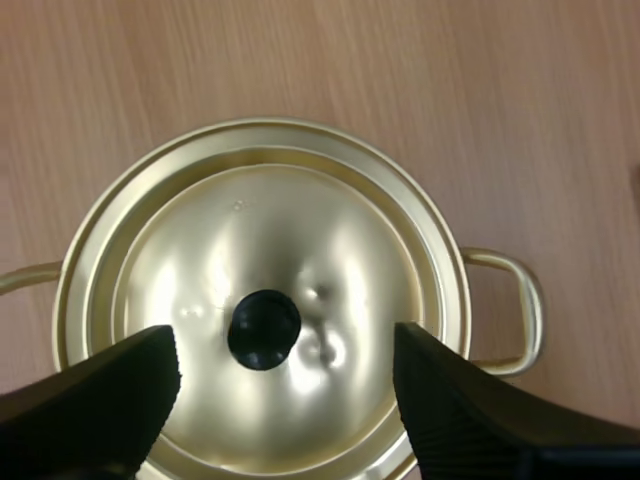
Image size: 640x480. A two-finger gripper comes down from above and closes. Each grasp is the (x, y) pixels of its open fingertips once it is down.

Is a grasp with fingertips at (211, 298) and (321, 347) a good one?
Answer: Yes

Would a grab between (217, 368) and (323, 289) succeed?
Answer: Yes

